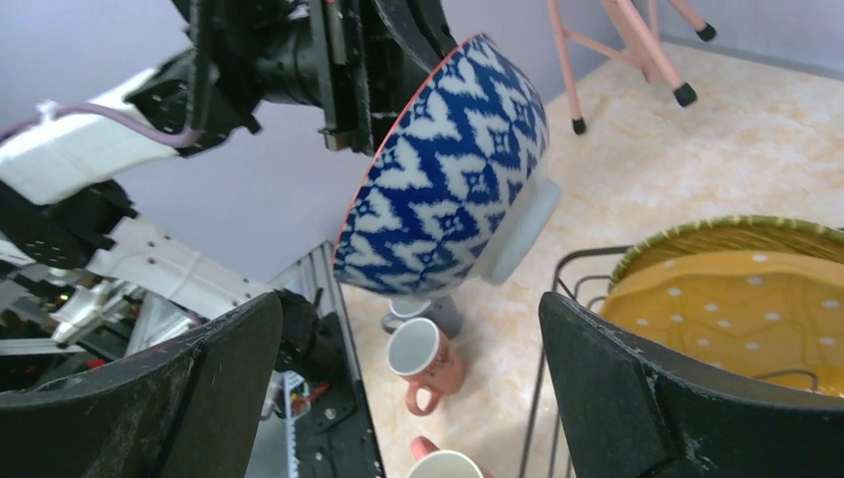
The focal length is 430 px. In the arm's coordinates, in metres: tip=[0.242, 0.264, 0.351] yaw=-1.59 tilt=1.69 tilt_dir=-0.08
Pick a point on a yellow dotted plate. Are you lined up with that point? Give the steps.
Yellow dotted plate: pixel (742, 308)
Where the gripper would land if it went straight down: (410, 301)
Error right in the picture ≈ 0.139 m
Error up in the picture ≈ 0.080 m
Picture right, in the arm's axes = (cos(yaw), sin(yaw)) = (cos(-1.59), sin(-1.59)) = (-0.019, -1.000)
Picture up, in the arm's axes = (-sin(yaw), cos(yaw)) = (1.000, -0.019)
Move = error right × picture right + error up × picture up = 0.139 × (-0.019, -1.000) + 0.080 × (1.000, -0.019) = (0.077, -0.141) m
New position = tip + move = (0.242, 0.264) + (0.077, -0.141) = (0.319, 0.123) m
Distance to move = √(0.077² + (-0.141)²) = 0.161 m
Lined up (within 0.02 m)? 0.161 ≥ 0.02, so no
